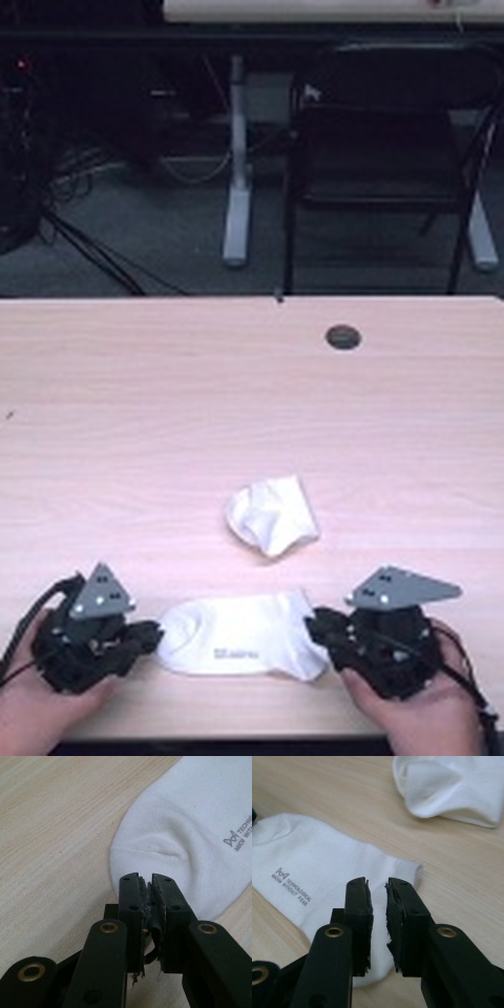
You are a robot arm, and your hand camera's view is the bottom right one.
The Euclidean distance from the surface at (x=288, y=782) to the sock @ (x=308, y=870) measures 13.1 cm.
Straight-line distance, the surface at (x=300, y=911) to the surface at (x=285, y=829): 8.5 cm.
The surface at (x=339, y=902) lies at a distance from the surface at (x=500, y=938) of about 10.3 cm.
The camera sees the surface at (x=285, y=829) at a depth of 20.0 cm.
The scene depth at the surface at (x=317, y=793) is 23.1 cm.
